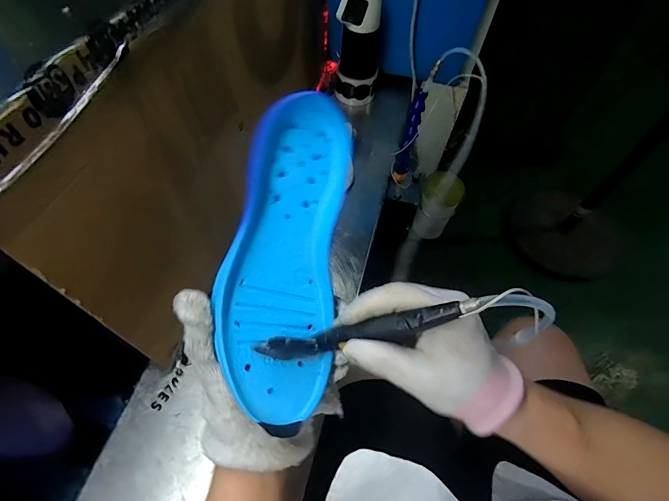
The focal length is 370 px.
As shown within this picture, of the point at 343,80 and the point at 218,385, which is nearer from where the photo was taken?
the point at 218,385

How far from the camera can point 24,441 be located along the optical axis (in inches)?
17.51

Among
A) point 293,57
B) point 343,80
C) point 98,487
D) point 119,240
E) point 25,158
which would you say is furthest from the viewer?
point 343,80

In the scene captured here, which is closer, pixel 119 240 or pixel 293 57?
pixel 119 240

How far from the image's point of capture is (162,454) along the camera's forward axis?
1.400 ft

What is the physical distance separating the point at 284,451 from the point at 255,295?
0.389 feet

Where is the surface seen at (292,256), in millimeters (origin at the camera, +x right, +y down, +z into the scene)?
(-34, 4, 299)

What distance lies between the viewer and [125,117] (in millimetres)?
308

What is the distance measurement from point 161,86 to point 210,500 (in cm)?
35.0

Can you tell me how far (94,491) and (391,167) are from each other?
61.0 centimetres

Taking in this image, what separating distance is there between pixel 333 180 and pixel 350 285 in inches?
10.97

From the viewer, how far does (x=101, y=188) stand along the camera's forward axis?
300 mm

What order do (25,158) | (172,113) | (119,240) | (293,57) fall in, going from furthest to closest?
(293,57)
(172,113)
(119,240)
(25,158)

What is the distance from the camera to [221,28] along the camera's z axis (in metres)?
0.428

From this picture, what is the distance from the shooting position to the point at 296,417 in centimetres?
27.3

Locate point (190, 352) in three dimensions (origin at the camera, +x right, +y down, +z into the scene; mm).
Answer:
(-105, 74, 273)

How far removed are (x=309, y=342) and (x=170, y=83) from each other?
28.2 cm

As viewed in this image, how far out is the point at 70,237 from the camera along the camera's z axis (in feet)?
0.948

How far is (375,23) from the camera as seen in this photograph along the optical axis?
650mm

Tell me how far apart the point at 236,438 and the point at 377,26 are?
2.202 feet

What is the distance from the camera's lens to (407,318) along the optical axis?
23.0cm

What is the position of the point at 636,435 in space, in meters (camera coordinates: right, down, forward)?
(0.228, 0.140, 0.283)

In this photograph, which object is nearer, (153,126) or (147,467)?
(153,126)
